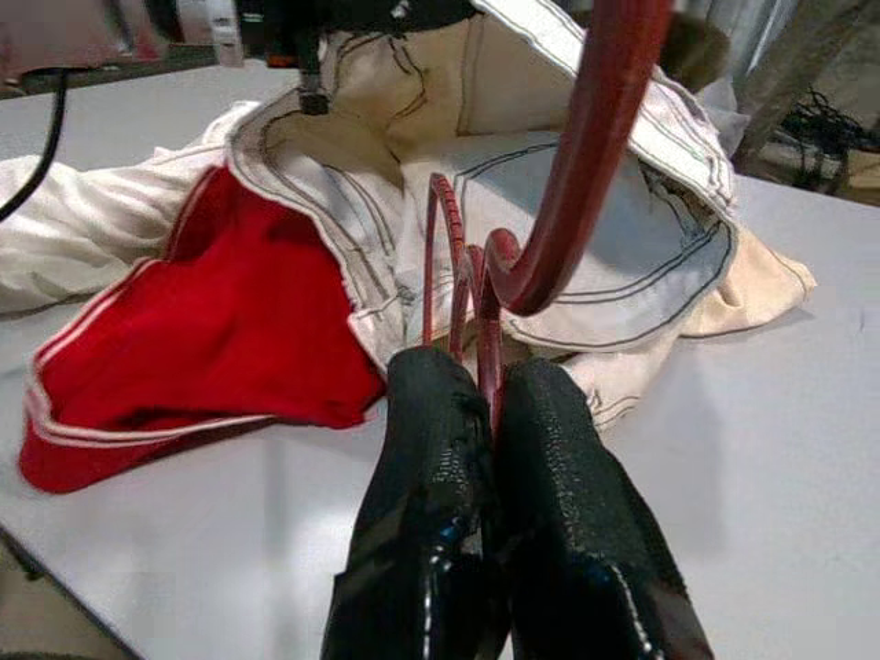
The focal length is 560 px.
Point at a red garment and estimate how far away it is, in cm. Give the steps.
Position in the image: (224, 333)
Opposite edges: (37, 354), (342, 283)
Span in pixels = √((342 − 37)² + (354 − 283)²) = 313 px
True span ≈ 15.3 cm
Depth = focal length × true span / span in pixels = 560 × 15.3 / 313 = 27.4 cm
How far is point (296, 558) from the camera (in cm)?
21.8
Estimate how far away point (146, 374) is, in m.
0.253
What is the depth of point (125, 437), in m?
0.238
